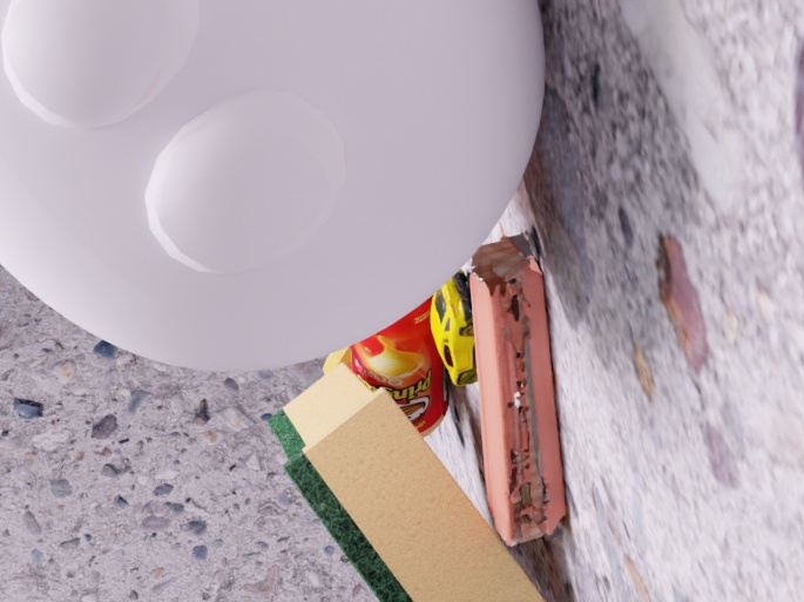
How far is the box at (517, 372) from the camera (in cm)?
58.2
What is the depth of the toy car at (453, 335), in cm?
75.4
